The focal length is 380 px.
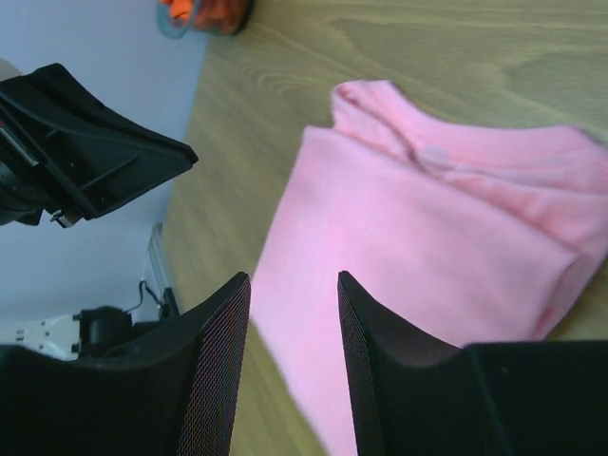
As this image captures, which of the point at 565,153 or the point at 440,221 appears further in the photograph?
the point at 440,221

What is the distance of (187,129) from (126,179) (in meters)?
0.42

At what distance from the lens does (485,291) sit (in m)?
0.20

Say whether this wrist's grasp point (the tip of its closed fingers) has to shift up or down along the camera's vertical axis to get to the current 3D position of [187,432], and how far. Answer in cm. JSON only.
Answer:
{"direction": "down", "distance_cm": 1.9}

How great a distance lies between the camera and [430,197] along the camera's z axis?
229 mm

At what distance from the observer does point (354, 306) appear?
105mm

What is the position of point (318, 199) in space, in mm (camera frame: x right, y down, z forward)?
(10, -25, 306)

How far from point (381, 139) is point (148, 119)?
20.32 inches

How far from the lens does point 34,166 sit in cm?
25.4

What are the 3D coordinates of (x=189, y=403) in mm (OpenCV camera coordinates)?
(-22, 33, 71)

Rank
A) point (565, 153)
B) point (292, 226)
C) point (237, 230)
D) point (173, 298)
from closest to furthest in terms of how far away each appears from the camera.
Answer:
1. point (565, 153)
2. point (292, 226)
3. point (237, 230)
4. point (173, 298)

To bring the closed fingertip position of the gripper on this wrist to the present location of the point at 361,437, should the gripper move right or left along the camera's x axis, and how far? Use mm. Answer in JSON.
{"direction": "right", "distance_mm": 18}

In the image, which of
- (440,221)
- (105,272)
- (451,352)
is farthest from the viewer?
(105,272)

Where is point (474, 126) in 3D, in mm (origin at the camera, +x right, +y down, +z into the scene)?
(92, -57, 205)

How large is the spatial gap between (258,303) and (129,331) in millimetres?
288

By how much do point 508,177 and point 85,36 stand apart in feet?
2.03

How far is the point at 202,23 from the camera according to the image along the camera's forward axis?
0.47 m

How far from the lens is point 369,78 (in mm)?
279

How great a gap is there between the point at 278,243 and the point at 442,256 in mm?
162

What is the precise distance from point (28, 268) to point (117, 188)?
623mm

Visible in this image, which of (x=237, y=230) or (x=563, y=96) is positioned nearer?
(x=563, y=96)

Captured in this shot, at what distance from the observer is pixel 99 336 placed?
0.52 metres

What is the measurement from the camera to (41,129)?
0.804ft

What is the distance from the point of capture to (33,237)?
0.70 m

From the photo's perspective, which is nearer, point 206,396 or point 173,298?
point 206,396

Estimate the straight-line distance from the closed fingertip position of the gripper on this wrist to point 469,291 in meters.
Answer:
0.11

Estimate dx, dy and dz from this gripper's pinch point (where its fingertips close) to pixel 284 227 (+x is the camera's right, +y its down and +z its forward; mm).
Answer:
(-14, -22, 190)
